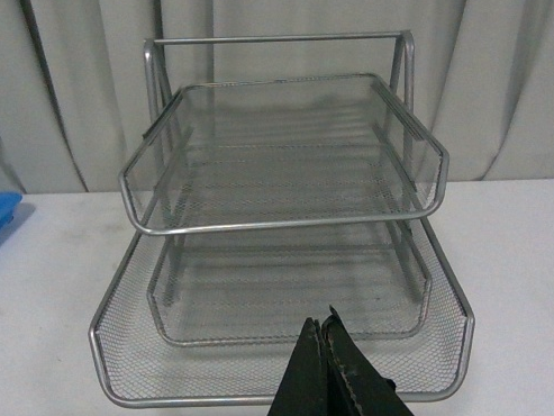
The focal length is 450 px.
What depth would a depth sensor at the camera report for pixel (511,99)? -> 0.685 m
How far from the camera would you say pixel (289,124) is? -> 0.690 m
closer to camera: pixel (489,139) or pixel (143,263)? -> pixel (143,263)
